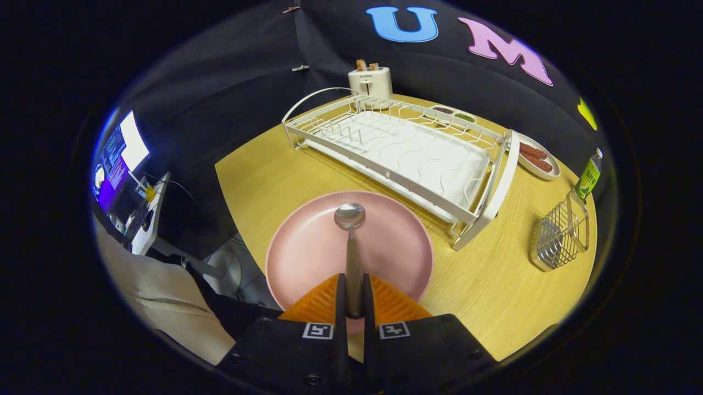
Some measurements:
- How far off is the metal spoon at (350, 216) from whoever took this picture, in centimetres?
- 23.1 cm
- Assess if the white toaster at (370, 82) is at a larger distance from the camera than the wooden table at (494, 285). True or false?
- true
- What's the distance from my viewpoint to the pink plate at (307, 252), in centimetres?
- 21.3 cm
